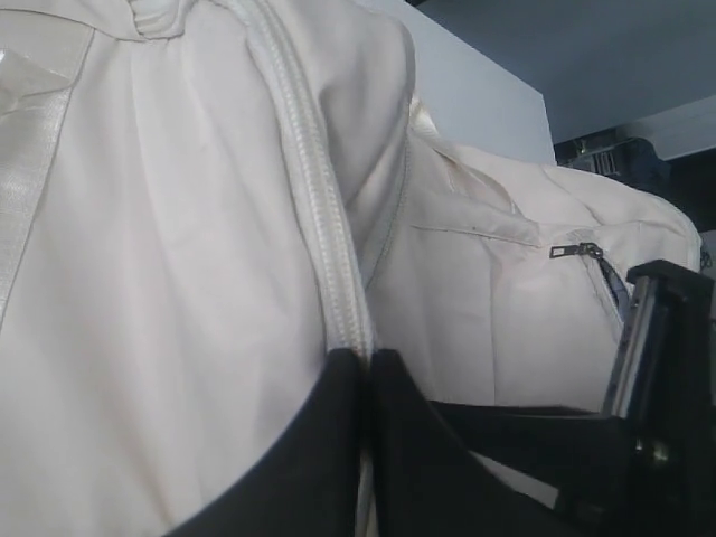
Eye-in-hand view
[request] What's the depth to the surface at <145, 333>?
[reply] 21.3 cm
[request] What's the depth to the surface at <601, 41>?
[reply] 156.4 cm
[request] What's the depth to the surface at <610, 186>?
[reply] 45.3 cm
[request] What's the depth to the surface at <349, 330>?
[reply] 12.3 cm
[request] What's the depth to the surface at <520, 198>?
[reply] 45.5 cm
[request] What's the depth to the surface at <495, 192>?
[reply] 44.4 cm
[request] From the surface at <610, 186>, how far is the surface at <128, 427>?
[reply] 40.0 cm
